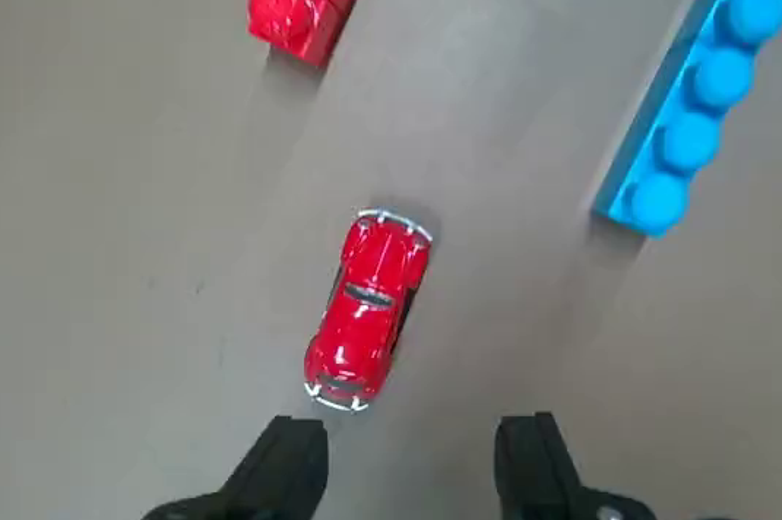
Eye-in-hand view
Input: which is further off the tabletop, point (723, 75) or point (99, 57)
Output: Point (723, 75).
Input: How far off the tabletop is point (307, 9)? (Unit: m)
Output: 0.045m.
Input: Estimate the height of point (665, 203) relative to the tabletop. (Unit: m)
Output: 0.055m.
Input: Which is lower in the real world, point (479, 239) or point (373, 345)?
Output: Point (479, 239).
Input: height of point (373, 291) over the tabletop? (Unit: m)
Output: 0.038m.
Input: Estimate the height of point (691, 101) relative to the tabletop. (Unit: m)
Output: 0.055m.
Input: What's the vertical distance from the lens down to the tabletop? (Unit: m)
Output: 0.327m.
